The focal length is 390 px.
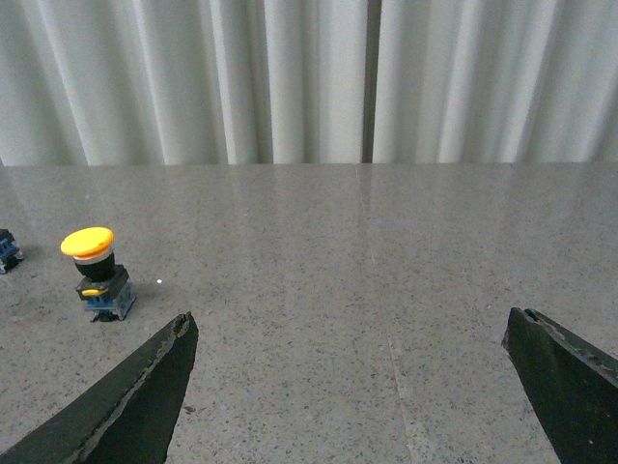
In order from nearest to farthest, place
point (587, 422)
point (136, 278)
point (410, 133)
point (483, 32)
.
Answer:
1. point (587, 422)
2. point (136, 278)
3. point (483, 32)
4. point (410, 133)

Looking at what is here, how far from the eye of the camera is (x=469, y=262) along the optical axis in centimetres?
40.7

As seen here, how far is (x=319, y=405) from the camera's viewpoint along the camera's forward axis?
26.2cm

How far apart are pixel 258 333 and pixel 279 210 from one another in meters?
0.232

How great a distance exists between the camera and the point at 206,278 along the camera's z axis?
0.389m

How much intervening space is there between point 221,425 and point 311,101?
54.9 cm

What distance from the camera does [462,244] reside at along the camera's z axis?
0.440 meters

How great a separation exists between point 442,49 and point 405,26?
7.4cm

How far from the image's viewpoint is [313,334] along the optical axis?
31.9 cm

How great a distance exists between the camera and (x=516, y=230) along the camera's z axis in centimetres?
46.5

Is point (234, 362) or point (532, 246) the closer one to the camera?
point (234, 362)

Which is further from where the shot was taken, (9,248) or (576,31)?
(576,31)

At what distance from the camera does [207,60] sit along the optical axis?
2.124 feet

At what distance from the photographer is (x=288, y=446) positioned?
0.781 ft

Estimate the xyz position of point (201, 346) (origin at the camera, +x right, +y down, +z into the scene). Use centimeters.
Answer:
(-8.8, 8.9, 31.1)

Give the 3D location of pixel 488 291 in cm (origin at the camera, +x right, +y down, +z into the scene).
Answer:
(17.0, 5.2, 36.5)

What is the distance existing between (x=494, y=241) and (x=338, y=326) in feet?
0.766

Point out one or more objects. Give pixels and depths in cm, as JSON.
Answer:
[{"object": "yellow button", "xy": [95, 270], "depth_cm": 31.8}]
